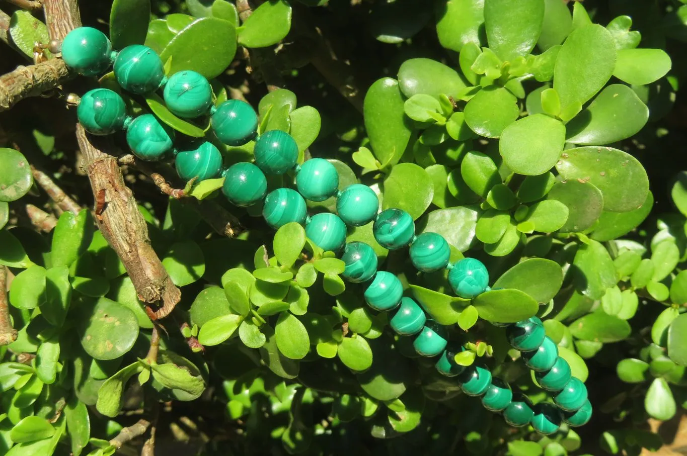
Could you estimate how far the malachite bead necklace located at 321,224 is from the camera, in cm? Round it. 19 cm
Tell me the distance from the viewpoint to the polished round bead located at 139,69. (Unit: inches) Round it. 7 in
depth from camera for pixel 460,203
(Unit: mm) 207 mm
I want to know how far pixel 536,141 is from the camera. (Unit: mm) 179 mm
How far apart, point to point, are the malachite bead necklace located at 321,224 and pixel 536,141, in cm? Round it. 5 cm
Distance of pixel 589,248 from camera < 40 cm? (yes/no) yes
